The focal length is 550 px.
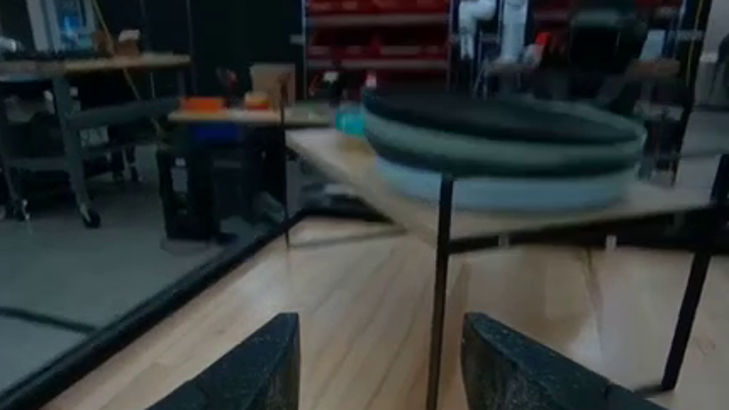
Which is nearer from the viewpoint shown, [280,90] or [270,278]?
[270,278]

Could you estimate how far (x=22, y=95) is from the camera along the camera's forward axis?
11.519 ft

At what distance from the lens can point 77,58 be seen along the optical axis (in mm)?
3490

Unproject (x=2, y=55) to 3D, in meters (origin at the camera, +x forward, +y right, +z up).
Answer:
(3.462, -2.318, 0.959)

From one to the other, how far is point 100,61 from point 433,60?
221.0 cm

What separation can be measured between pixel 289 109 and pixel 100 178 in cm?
221.7

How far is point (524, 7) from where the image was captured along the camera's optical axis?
2.506 metres

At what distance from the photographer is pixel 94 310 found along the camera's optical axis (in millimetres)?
2297

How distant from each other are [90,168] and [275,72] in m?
1.617

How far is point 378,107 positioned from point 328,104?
9.610ft

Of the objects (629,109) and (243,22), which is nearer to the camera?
(629,109)

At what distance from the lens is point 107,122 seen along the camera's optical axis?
3.486 meters

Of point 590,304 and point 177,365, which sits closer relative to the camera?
point 177,365

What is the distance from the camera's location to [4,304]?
234.5cm

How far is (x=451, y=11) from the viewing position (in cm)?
384.8

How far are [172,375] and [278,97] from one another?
2928 millimetres

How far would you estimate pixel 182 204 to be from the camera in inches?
121.77

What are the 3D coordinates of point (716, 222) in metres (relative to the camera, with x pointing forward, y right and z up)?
(0.366, 0.229, -0.012)

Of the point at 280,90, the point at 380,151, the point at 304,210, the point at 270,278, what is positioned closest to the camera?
the point at 380,151

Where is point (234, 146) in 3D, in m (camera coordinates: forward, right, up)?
(3.029, -0.718, 0.318)

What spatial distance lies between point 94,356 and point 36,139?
11.938 ft

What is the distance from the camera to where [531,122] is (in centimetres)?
34.8

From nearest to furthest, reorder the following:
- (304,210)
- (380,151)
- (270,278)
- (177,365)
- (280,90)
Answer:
(380,151)
(177,365)
(270,278)
(304,210)
(280,90)
